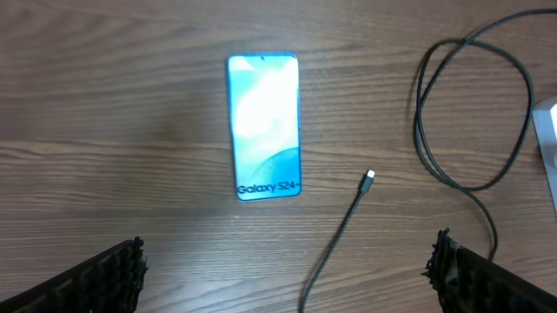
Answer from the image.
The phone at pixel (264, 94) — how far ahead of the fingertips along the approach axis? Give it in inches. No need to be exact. Approx. 9 in.
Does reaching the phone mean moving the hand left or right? The phone? left.
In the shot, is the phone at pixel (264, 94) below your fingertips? No.
